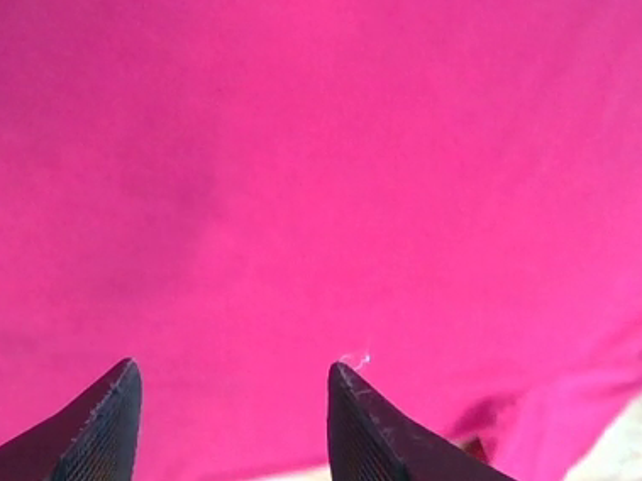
remaining gripper advance to the red cloth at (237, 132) ... 10cm
